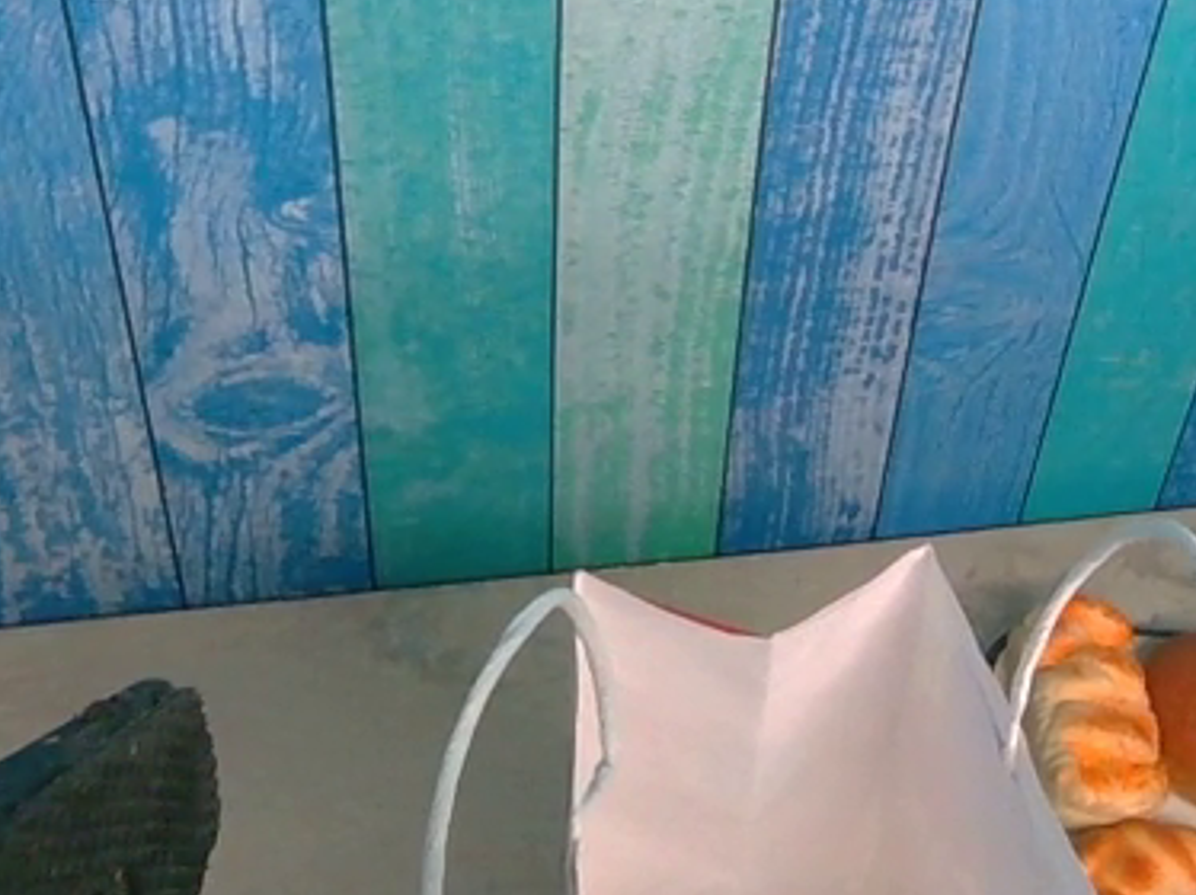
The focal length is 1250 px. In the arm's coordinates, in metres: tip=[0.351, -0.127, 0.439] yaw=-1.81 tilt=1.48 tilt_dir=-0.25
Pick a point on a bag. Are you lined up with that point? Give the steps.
Bag: at (829, 880)
Spot straight below the gripper: below the picture
Offset right in the picture ≈ 0.056 m
Offset up in the picture ≈ 0.185 m
Picture right, in the arm's axes = (cos(yaw), sin(yaw)) = (cos(-1.81), sin(-1.81)) = (-0.237, -0.972)
Picture up, in the arm's axes = (-sin(yaw), cos(yaw)) = (0.972, -0.237)
Move = offset right × picture right + offset up × picture up = 0.056 × (-0.237, -0.972) + 0.185 × (0.972, -0.237) = (0.167, -0.098) m
New position = tip + move = (0.351, -0.127) + (0.167, -0.098) = (0.518, -0.225) m
Distance to move = √(0.167² + (-0.098)²) = 0.194 m
Lined up (within 0.02 m)? 0.194 ≥ 0.02, so no
